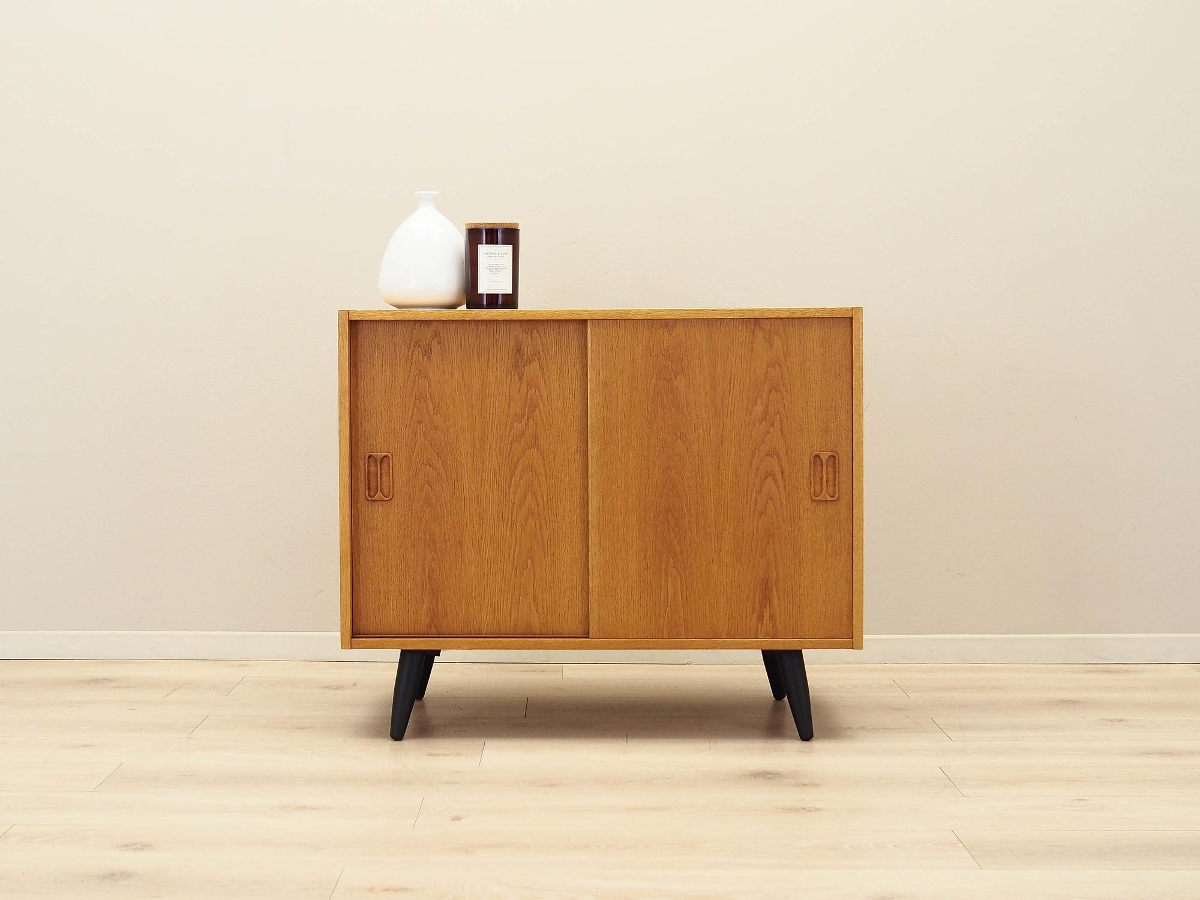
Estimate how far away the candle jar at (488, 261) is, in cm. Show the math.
Opposite edges: (492, 222), (492, 309)
Actual span ≈ 14.5 cm
Span in pixels = 309 - 222 = 87 px
Focal length ≈ 1180 px
Depth = focal length · actual span / span in pixels = 1180 · 14.5 / 87 = 196.7 cm
